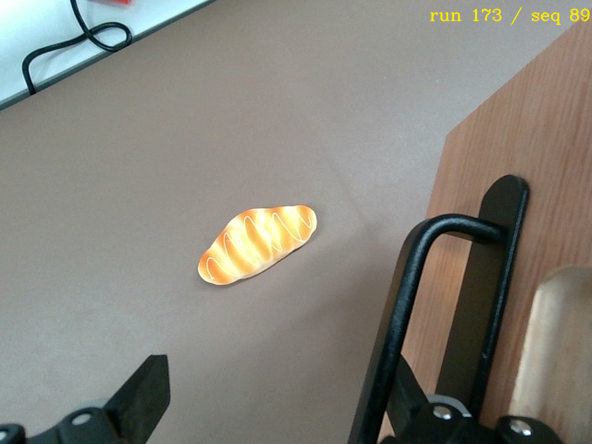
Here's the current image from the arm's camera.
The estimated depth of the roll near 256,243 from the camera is 0.392m.
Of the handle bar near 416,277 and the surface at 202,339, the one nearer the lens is the handle bar near 416,277.
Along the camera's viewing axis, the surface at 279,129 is 0.421m out.
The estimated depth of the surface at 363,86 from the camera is 0.428m.
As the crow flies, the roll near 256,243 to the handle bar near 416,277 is 0.277m.
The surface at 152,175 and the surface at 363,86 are 0.270m apart.
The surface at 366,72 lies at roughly 0.431m from the camera.
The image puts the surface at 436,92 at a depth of 0.426m.
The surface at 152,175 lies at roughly 0.412m from the camera.
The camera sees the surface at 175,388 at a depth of 0.374m.
